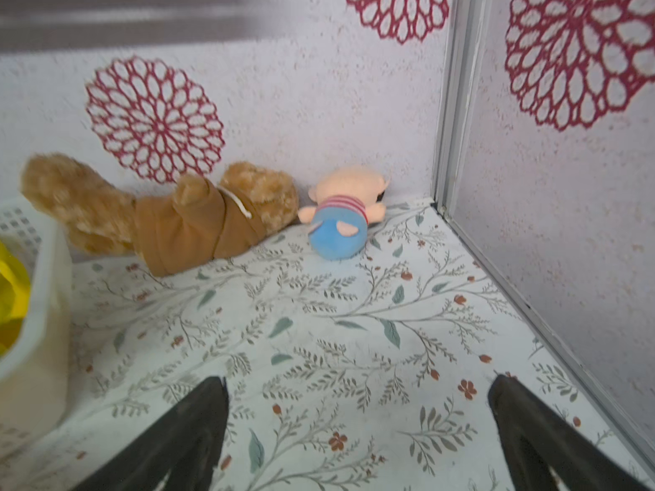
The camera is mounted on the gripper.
### Is the gap between the fingertips and the white basket at (x=31, y=373) smaller than 20 in?
A: No
B: Yes
B

### How far would the fingers have to move in a straight line to touch the cloth at (x=201, y=232)?
A: 13.9 in
B: 62.0 in
C: 29.3 in
A

